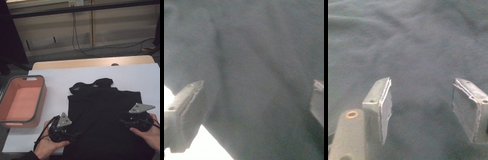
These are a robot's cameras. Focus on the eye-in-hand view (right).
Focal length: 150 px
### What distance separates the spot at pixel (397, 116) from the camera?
around 6.0 in

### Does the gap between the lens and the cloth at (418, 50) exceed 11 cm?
yep

